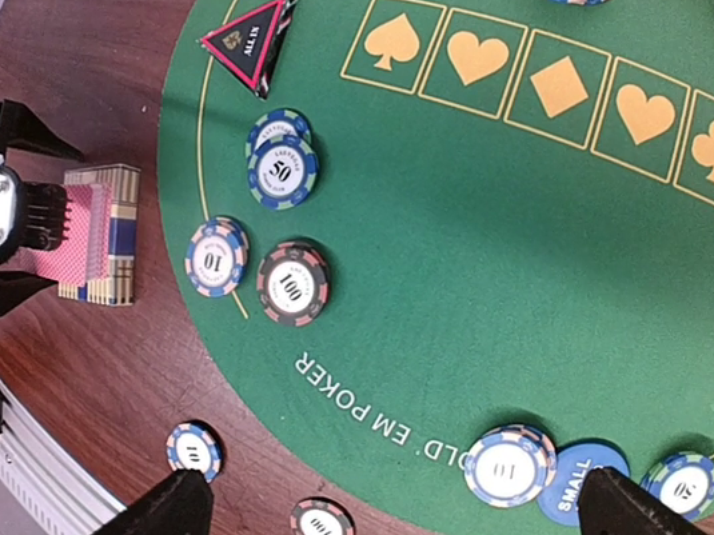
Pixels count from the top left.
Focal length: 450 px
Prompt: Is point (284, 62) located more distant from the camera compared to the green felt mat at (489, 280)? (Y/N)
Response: Y

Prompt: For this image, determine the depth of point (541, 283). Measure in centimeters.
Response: Maybe 20.0 cm.

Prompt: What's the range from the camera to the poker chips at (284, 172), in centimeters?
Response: 23.0 cm, roughly.

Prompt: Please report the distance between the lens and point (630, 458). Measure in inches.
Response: 7.3 in.

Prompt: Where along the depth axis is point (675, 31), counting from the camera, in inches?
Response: Depth: 6.8 in.

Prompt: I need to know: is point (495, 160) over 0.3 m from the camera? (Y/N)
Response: N

